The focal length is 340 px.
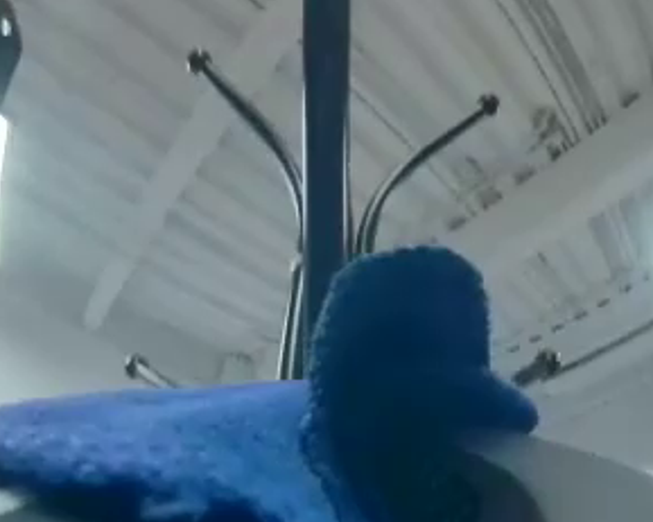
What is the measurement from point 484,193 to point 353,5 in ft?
4.236

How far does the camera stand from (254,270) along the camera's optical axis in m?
2.510

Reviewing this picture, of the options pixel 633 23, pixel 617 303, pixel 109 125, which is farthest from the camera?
pixel 617 303

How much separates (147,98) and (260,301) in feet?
5.731

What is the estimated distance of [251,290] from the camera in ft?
8.812

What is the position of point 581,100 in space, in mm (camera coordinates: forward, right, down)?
(1418, 1356, -831)

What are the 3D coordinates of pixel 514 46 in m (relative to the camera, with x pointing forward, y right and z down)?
(1.273, 0.871, -0.989)

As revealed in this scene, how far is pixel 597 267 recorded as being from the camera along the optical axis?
92.45 inches

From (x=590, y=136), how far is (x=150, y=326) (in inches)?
148.46

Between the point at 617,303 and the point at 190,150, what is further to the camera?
the point at 617,303

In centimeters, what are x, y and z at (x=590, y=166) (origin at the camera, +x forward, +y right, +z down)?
(149.3, 141.9, -48.6)

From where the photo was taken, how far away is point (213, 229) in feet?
7.289

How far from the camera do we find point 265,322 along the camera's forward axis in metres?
3.020

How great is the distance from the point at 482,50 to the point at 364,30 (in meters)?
0.559

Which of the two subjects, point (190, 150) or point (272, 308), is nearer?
point (190, 150)

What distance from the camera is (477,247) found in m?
1.940

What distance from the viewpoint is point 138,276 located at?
264.4 centimetres

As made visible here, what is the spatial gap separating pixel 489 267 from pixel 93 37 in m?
2.492

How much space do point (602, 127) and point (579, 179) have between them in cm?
36.8

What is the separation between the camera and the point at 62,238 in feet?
7.748

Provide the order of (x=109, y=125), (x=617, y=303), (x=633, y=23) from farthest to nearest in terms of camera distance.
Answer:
(x=617, y=303)
(x=109, y=125)
(x=633, y=23)

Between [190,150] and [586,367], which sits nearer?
[190,150]

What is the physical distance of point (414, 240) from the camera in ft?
7.302
